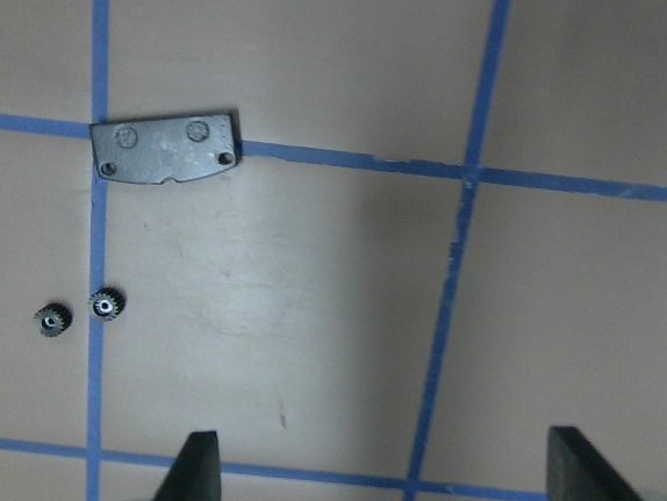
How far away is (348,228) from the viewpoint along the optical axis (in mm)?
360

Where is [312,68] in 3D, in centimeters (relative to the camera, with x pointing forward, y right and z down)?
(33.4, -1.3, -11.3)

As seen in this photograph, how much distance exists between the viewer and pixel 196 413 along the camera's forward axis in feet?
1.304

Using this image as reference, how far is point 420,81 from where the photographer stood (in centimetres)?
33.5

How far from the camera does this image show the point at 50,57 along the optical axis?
0.334 m

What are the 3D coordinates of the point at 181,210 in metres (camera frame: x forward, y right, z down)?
(0.358, -0.101, -0.026)

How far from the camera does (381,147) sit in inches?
13.62

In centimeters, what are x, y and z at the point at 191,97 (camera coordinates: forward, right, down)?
(33.9, -9.0, -9.7)

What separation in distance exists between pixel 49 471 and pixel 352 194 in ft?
1.025

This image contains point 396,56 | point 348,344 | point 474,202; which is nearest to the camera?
point 396,56

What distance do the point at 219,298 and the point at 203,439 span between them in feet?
0.789

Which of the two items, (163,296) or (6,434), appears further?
(6,434)

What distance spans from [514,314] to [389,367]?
0.311 ft

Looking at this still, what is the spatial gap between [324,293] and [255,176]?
93 millimetres

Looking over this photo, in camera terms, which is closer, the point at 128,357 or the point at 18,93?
the point at 18,93

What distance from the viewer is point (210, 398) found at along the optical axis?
0.394 metres

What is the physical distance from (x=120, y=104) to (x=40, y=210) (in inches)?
3.61

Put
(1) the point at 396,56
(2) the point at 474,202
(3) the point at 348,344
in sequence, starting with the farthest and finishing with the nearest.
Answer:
(3) the point at 348,344, (2) the point at 474,202, (1) the point at 396,56

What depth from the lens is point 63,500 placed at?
41.8 centimetres

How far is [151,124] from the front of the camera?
0.334 metres

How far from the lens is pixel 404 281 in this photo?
0.369m

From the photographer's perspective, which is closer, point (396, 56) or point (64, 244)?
point (396, 56)

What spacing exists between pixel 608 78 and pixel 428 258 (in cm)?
15.9
